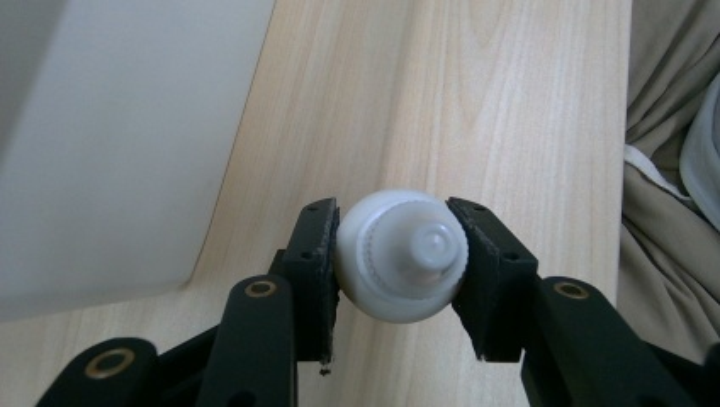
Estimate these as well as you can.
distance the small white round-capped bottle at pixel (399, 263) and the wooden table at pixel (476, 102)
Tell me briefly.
~11.2 centimeters
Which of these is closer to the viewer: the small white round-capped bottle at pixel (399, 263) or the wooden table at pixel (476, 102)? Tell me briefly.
That's the small white round-capped bottle.
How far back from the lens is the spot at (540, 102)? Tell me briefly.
16.4 centimeters or so.
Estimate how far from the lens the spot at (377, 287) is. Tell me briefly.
The camera is 8.3 centimeters from the spot at (377, 287).
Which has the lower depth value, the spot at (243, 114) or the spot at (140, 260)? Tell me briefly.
The spot at (140, 260) is nearer the lens.
